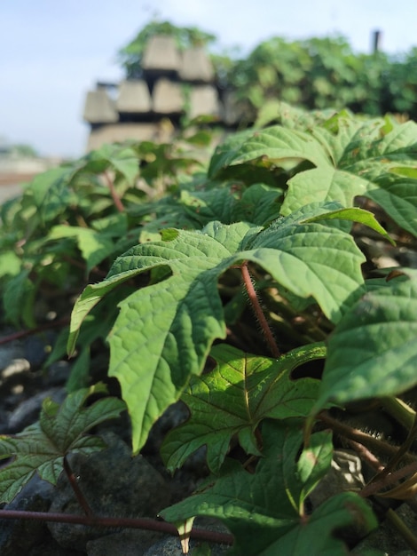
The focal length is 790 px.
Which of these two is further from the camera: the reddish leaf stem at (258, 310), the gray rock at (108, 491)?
gray rock
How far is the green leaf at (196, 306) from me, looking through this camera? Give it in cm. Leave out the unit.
28.7
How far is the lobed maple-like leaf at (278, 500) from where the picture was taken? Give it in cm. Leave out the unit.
29.4
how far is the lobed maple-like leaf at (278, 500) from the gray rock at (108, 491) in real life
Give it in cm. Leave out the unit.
12.8
